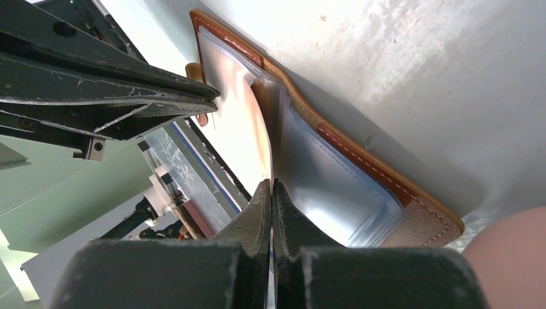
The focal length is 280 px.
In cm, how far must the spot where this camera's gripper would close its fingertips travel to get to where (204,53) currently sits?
8.5

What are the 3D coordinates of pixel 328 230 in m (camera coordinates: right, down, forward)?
(0.027, 0.040, 0.144)

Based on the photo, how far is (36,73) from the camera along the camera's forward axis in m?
0.129

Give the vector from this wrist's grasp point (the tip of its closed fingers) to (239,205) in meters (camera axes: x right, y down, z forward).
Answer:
(-0.039, 0.040, 0.165)

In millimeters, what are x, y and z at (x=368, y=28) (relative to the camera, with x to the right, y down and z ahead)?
(26, -36, 78)

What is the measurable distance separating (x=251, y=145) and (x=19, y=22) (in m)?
0.128

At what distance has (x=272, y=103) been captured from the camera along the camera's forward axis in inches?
5.20

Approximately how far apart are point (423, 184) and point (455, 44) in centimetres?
4.7

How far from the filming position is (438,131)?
79mm

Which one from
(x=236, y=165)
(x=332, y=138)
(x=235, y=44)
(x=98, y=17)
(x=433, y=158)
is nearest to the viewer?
(x=433, y=158)

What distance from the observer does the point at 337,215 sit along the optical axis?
0.432 feet

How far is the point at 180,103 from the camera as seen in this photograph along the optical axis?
0.520 ft

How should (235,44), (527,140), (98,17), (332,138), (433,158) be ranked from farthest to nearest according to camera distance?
1. (98,17)
2. (235,44)
3. (332,138)
4. (433,158)
5. (527,140)

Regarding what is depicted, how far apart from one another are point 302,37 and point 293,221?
65 millimetres

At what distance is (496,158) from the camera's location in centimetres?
7.0

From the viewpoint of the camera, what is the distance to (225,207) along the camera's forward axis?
1.225ft

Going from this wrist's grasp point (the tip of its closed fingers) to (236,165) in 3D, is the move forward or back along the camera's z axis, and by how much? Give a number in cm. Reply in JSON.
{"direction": "forward", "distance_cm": 9.7}

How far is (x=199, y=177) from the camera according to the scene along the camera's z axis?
1.346 ft

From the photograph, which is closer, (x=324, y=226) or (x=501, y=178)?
(x=501, y=178)

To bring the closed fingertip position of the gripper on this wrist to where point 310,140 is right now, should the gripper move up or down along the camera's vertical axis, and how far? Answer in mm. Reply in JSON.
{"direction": "up", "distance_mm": 23}

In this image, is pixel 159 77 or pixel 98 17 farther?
pixel 98 17

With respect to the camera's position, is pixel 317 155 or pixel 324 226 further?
pixel 324 226

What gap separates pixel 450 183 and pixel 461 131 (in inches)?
0.78

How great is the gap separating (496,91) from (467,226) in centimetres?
4.7

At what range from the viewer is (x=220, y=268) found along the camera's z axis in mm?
31

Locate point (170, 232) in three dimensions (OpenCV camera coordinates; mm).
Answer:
(-373, 279, 988)
